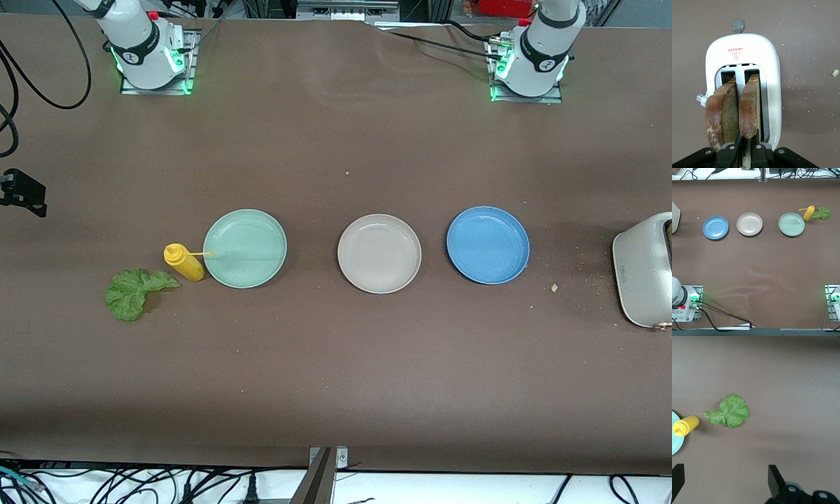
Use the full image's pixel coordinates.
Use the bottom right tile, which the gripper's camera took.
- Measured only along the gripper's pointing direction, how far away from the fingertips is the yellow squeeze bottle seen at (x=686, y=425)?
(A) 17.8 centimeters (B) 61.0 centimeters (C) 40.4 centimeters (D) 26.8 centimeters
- (D)
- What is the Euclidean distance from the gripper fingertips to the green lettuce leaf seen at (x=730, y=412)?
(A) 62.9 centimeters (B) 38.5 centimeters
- (B)
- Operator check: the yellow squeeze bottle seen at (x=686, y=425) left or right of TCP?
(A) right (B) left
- (B)
